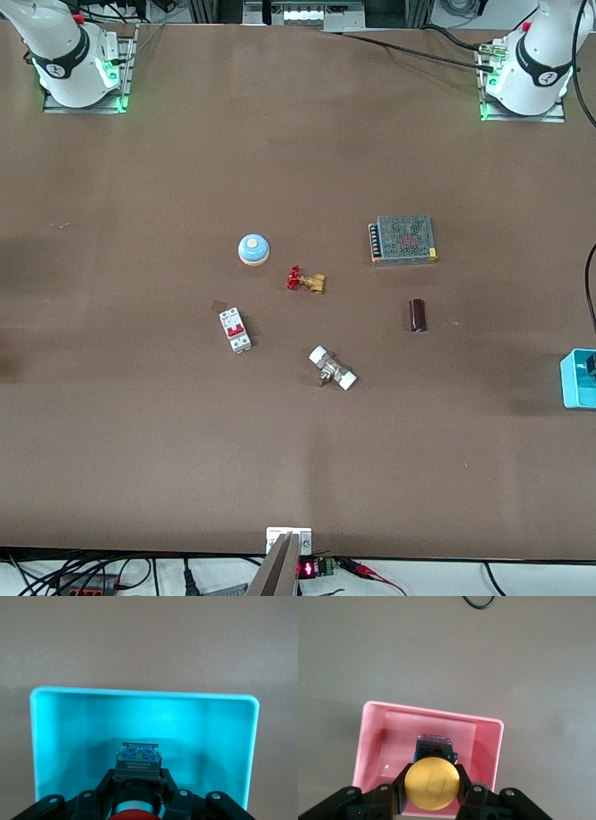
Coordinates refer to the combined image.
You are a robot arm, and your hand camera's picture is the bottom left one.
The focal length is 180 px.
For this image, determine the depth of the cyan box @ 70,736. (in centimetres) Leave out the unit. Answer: 16.0
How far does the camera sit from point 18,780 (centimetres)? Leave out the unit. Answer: 19.7
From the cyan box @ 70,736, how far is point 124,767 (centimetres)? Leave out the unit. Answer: 6.5
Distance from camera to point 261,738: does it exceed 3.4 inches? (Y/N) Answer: Y.
